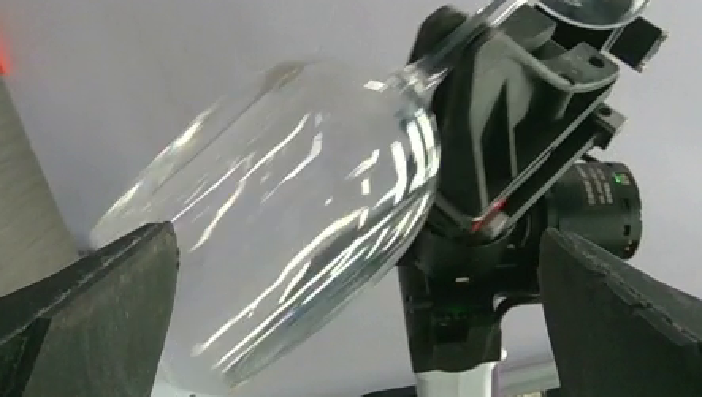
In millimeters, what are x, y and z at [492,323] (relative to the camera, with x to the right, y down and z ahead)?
(82, 72, 400)

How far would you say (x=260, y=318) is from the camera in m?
0.183

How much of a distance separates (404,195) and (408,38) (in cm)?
55.6

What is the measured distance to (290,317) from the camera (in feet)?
0.618

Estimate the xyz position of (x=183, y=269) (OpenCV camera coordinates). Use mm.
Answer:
(-42, 18, 173)

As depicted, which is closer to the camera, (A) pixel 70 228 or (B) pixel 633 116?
(B) pixel 633 116

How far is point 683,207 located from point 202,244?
0.730m

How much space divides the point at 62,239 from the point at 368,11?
41.8 cm

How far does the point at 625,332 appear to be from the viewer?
0.101 meters

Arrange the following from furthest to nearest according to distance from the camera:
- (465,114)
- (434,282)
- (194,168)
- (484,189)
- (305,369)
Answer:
(305,369)
(434,282)
(484,189)
(465,114)
(194,168)

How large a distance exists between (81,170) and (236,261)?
67.8cm

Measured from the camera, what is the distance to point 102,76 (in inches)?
29.67

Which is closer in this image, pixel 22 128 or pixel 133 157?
pixel 22 128

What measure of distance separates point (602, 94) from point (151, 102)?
0.579 meters

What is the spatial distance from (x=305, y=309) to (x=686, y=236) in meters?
0.719

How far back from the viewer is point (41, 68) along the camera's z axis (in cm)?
75.4

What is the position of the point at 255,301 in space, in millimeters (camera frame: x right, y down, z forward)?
(-25, 27, 181)

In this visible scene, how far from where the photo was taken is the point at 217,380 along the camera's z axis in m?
0.185

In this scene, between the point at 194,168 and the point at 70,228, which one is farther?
the point at 70,228

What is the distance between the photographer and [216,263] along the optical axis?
0.177m

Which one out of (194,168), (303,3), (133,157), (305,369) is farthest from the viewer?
(305,369)

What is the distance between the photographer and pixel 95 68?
2.464 ft

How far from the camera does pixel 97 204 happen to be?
808 mm
